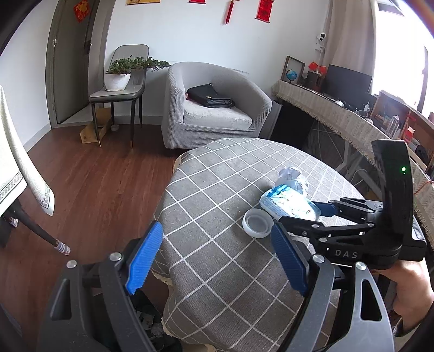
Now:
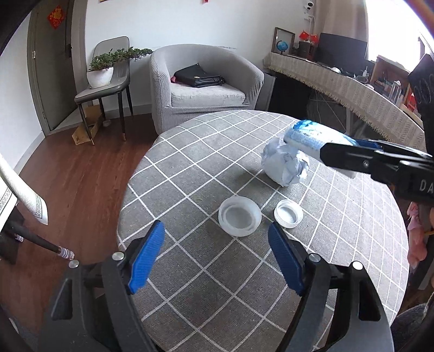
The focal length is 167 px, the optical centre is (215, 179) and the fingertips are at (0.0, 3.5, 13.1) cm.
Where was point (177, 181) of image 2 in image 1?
[209, 192]
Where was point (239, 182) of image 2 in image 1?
[255, 198]
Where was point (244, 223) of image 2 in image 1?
[260, 228]
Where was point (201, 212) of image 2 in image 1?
[229, 218]
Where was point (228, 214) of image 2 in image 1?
[249, 221]
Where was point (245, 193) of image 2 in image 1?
[260, 207]
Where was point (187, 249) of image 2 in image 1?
[220, 244]
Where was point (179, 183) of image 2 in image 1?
[210, 195]
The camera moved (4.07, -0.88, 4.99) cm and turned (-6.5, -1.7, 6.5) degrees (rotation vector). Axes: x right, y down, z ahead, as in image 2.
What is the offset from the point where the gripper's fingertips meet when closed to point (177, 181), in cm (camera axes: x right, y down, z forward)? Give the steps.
Match in image 1: (209, 192)
Lens distortion: small
With the camera's turn undone = (209, 192) rotated by (6.5, 1.7, -6.5) degrees = (214, 173)
Disparity in x = 214 - 177 = 37 px
Pixels from centre = 214 - 215 = -1 px
Depth = (focal length * move right - pixels from centre * move ahead) / disparity = (167 * 4.07 - (-1) * 4.99) / 37 = (679.69 - (-4.99)) / 37 = 684.68 / 37 = 18.5 cm
Right of the camera = (x - centre x) * depth / focal length = (177 - 215) * 18.5 / 167 = -4.2 cm
Down from the camera = (y - centre y) * depth / focal length = (181 - 179) * 18.5 / 167 = 0.2 cm
Offset = (right, down, depth) - fingertips = (-4.2, 0.2, 18.5) - (0.0, 3.5, 13.1) = (-4.2, -3.3, 5.4) cm
Between the fingers? no
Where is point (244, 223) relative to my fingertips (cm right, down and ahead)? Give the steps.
Match in image 1: (260, 228)
Lens distortion: too large to triangulate
Estimated depth ~ 14.7 cm
Right of the camera = (x - centre x) * depth / focal length = (244 - 215) * 14.7 / 167 = 2.6 cm
Down from the camera = (y - centre y) * depth / focal length = (223 - 179) * 14.7 / 167 = 3.9 cm
Offset = (right, down, depth) - fingertips = (2.6, 3.9, 14.7) - (0.0, 3.5, 13.1) = (2.6, 0.4, 1.6) cm
Between the fingers? maybe
